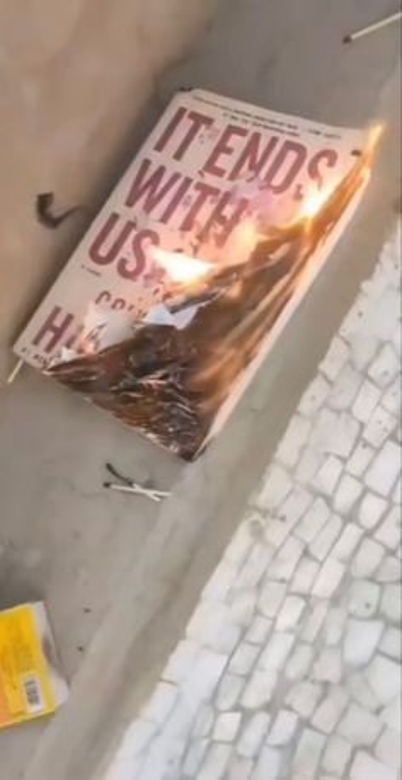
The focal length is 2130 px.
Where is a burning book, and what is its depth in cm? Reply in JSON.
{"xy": [196, 264], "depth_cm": 124.7}
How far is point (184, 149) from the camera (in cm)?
128.9
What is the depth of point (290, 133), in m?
1.264
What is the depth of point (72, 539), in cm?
122.0
